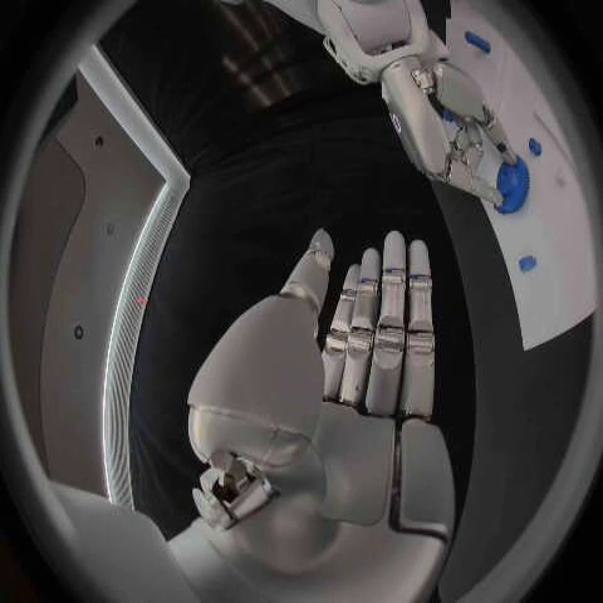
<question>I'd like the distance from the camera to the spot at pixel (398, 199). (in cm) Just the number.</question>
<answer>69.6</answer>
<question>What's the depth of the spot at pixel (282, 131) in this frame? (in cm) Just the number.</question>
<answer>115.7</answer>
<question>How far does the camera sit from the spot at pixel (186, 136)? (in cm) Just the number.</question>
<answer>102.7</answer>
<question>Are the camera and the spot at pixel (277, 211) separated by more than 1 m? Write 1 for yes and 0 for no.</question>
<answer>0</answer>
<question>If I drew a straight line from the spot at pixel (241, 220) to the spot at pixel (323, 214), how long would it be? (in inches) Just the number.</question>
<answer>19.2</answer>
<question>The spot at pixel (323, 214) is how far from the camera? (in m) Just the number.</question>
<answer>0.782</answer>
